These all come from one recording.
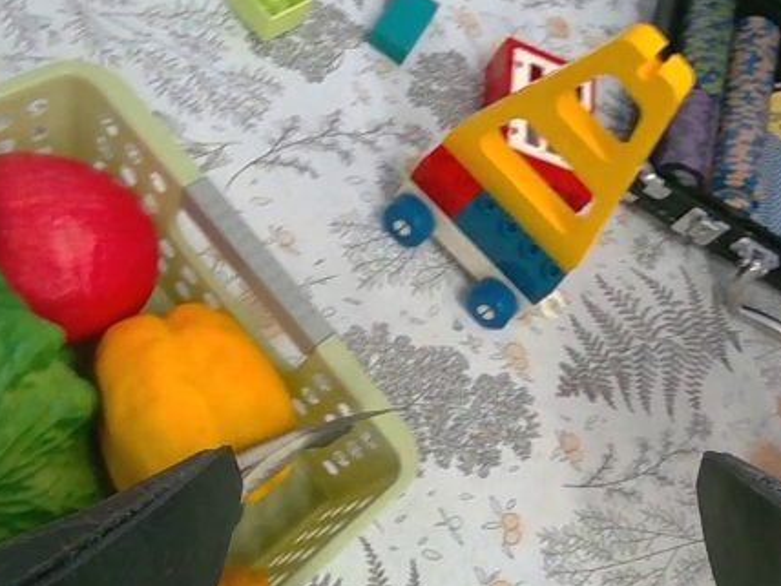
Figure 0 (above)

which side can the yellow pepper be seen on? Left.
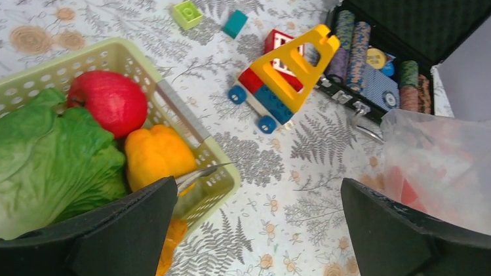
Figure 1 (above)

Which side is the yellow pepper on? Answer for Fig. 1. Left.
